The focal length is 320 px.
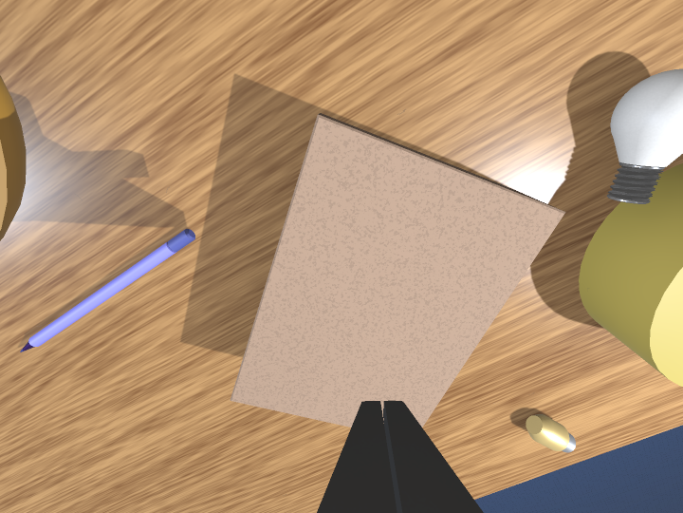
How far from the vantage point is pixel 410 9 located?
0.14 metres

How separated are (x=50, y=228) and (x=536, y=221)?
238mm

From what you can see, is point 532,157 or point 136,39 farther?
point 532,157

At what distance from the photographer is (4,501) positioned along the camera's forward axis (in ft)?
0.87

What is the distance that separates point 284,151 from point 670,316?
19.7cm

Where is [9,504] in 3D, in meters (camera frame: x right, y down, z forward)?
(-0.274, 0.205, 0.266)

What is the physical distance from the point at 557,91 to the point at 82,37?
0.697 ft

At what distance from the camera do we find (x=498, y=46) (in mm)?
143

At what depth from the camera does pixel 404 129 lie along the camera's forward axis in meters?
0.16

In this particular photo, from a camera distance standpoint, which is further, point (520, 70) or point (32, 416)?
point (32, 416)

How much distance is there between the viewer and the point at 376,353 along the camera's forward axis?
6.34 inches

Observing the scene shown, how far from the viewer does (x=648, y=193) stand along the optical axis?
0.490 ft

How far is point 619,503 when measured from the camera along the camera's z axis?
5.746 feet

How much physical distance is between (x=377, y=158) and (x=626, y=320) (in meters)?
0.16

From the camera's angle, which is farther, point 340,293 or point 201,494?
point 201,494

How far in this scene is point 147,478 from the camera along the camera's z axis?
25.9 cm

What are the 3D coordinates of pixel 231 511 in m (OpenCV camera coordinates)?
(-0.096, 0.222, 0.281)
